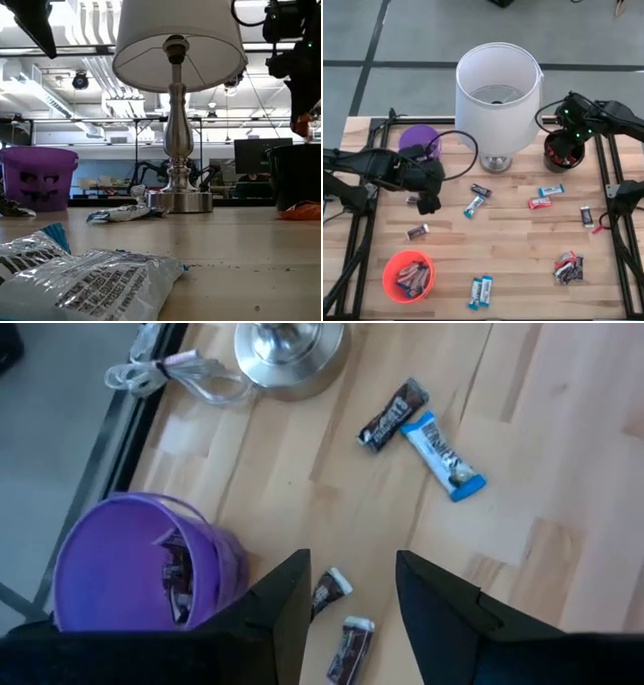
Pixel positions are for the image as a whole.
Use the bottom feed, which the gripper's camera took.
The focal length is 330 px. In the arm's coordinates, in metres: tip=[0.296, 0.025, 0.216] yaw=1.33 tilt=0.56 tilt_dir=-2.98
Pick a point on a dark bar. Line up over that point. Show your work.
Dark bar: pixel (393, 414)
Going straight down, the gripper lands at: (389, 562)
Offset right in the picture: about 0.009 m
Offset up in the picture: about 0.146 m
Picture right, in the arm's axes = (cos(yaw), sin(yaw)) = (cos(1.33), sin(1.33)) = (0.238, 0.971)
Picture up, in the arm's axes = (-sin(yaw), cos(yaw)) = (-0.971, 0.238)
Move = offset right * picture right + offset up * picture up = 0.009 * (0.238, 0.971) + 0.146 * (-0.971, 0.238) = (-0.140, 0.043) m
Goal = tip + move = (0.296, 0.025) + (-0.140, 0.043) = (0.156, 0.068) m
Length of the move = sqrt((-0.140)^2 + 0.043^2) = 0.146 m
Lined up to begin with (within 0.02 m)? 0.146 >= 0.02, so no
